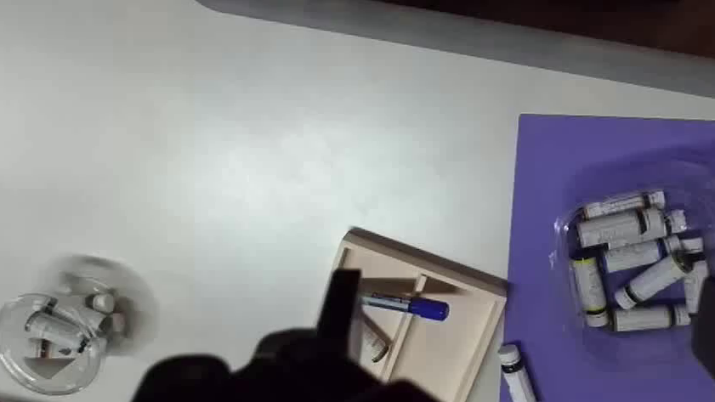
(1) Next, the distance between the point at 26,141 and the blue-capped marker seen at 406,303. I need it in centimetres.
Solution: 44.4 centimetres
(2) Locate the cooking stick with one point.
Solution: This photo doesn't show any cooking stick.
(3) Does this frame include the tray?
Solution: yes
